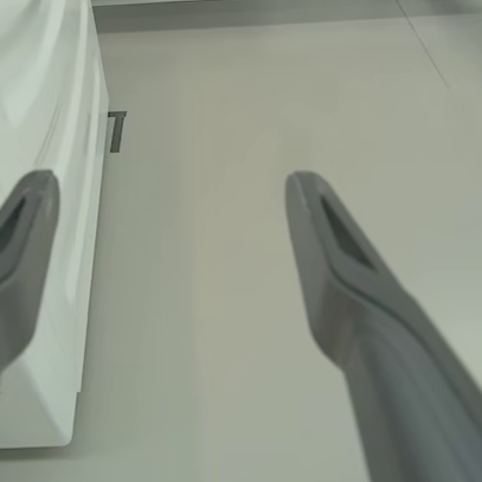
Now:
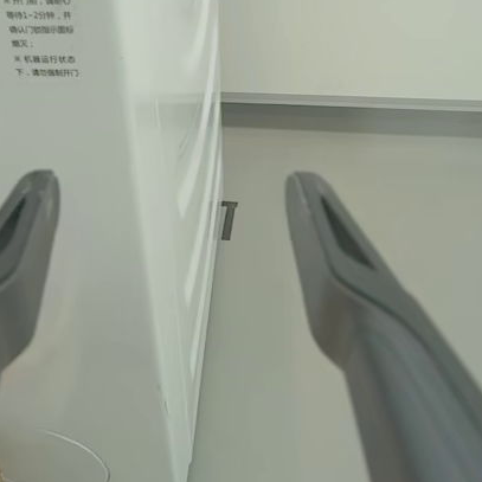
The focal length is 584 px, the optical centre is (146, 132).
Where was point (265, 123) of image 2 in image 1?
[150, 25]
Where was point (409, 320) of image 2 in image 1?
on the gripper
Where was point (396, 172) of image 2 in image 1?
[289, 62]
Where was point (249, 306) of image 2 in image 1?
[141, 218]
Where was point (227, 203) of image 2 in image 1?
[115, 113]
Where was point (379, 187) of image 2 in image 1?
[273, 80]
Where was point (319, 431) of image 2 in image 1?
[216, 337]
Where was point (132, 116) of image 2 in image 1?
out of view
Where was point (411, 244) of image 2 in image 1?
[306, 134]
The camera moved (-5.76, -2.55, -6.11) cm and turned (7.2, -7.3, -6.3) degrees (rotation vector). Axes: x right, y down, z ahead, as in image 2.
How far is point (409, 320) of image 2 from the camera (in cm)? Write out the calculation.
Match in image 1: it moves with the camera, so can't triangulate
Estimated depth ≈ 7.3 cm
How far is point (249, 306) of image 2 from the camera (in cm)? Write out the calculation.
Match in image 1: (141, 218)
Lens distortion: small
With the camera's turn undone = (141, 218) rotated by (-7.2, 7.3, 6.3) degrees = (203, 299)
Shift in x = 203 − 249 = -46 px
Pixels from centre = 203 − 146 = 57 px
Depth = (focal length × move right − pixels from centre × move ahead) / shift = (584 × (-5.76) − 57 × (-6.11)) / (-46) = (-3363.84 − (-348.27)) / (-46) = -3015.57 / (-46) = 65.6 cm
